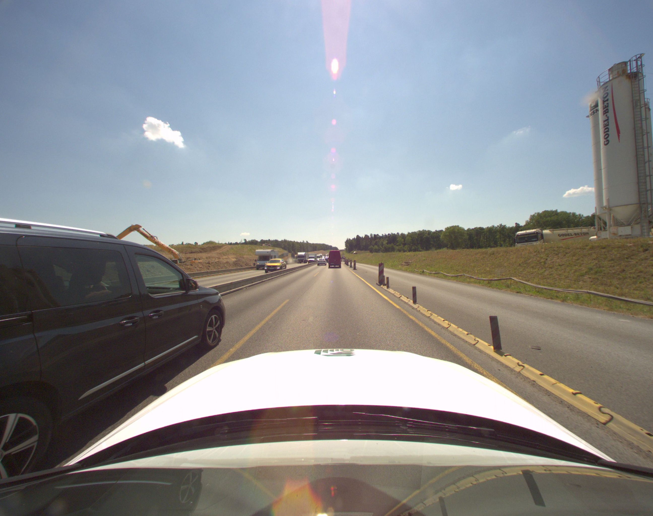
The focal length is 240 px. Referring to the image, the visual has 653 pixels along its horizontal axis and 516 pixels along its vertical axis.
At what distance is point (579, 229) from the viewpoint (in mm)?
32761

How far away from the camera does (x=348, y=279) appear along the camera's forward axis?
17153 millimetres

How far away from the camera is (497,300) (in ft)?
27.8

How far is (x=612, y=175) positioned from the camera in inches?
930

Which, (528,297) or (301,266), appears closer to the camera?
(528,297)

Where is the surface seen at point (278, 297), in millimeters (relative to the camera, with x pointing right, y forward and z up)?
(-2085, 9725, -1591)

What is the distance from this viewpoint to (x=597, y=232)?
2829 centimetres

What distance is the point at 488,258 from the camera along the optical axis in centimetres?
2063

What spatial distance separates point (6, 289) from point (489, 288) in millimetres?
14301

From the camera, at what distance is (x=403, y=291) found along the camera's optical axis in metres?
11.0

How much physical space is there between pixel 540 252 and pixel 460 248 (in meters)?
15.8

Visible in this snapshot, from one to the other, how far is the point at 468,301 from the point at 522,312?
5.44 ft

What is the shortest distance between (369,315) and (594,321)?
5.15m

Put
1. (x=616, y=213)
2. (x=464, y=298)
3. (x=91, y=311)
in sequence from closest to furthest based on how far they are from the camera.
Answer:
(x=91, y=311)
(x=464, y=298)
(x=616, y=213)

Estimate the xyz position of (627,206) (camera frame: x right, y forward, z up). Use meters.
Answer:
(27.81, 22.89, 4.66)

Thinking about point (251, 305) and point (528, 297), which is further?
point (528, 297)

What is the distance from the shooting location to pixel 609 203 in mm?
23931

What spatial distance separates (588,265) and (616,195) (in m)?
19.6

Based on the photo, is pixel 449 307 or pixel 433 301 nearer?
pixel 449 307

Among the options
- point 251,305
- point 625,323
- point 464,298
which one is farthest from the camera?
point 464,298

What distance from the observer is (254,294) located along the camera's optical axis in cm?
1055

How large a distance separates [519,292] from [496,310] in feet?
17.3

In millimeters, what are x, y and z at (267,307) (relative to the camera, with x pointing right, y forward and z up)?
(-2002, 7642, -1574)
